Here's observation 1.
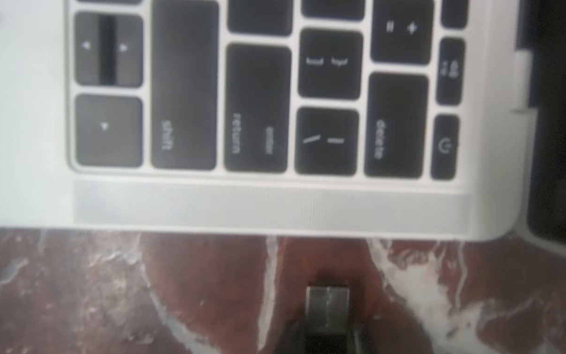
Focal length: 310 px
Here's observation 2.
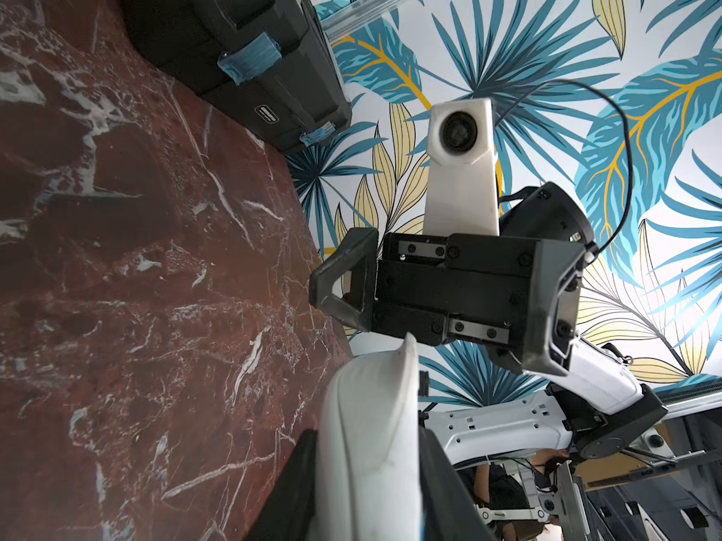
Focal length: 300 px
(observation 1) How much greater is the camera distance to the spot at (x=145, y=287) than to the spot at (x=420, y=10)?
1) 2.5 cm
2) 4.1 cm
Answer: 1
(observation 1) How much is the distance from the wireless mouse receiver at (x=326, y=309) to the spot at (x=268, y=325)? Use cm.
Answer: 2.1 cm
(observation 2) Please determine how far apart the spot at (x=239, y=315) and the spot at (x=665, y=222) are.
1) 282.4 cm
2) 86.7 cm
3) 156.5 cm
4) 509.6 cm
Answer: 2
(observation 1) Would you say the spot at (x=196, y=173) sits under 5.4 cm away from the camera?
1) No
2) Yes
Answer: 1
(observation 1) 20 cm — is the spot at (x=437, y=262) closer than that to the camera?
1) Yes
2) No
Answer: 1
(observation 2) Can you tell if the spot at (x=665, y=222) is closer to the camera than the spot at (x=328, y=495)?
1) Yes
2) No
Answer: 2
